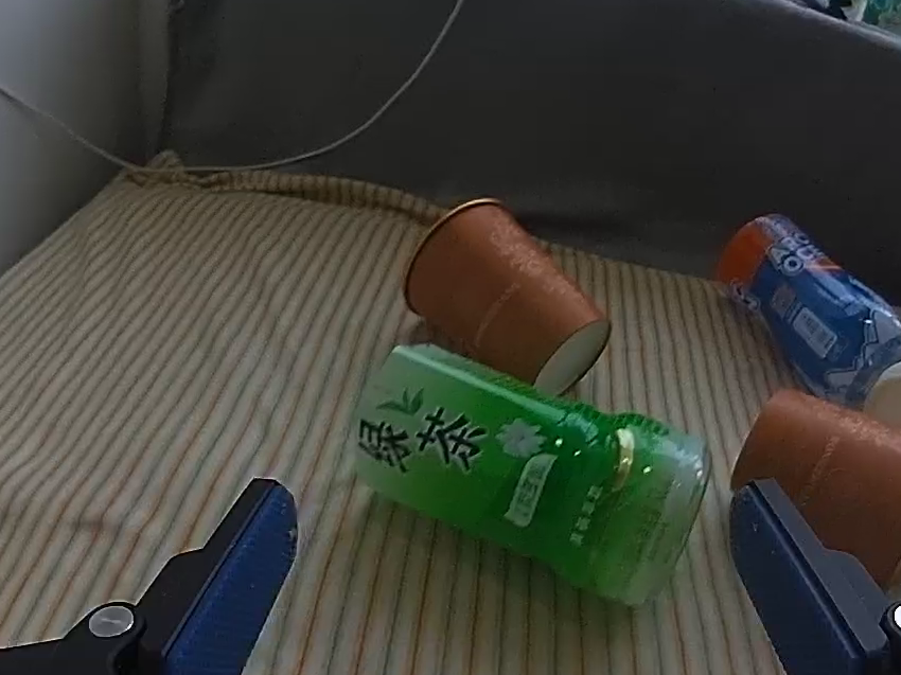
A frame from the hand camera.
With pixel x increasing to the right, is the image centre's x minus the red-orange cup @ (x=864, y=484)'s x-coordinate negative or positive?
Negative.
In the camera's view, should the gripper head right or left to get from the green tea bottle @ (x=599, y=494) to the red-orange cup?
Right.
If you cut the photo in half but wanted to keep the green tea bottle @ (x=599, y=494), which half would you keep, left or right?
Right.
